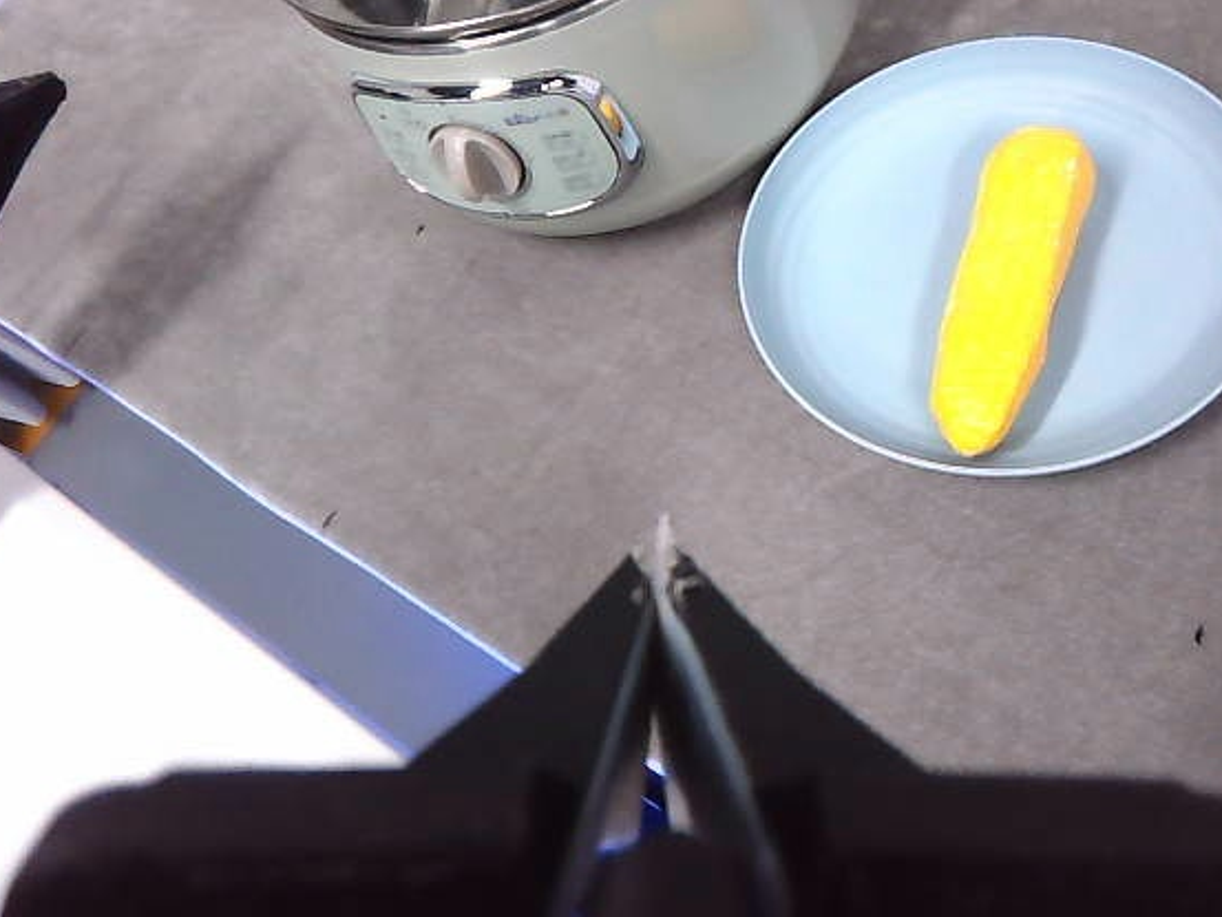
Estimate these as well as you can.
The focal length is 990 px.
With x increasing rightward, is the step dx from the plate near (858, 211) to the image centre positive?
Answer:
No
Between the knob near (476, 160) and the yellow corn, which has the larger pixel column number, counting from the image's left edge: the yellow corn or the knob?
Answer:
The yellow corn
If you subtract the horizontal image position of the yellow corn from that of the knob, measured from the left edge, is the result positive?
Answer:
No
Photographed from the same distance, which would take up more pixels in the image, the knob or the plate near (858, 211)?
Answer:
The plate
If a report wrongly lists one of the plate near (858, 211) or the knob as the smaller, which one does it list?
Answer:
The plate
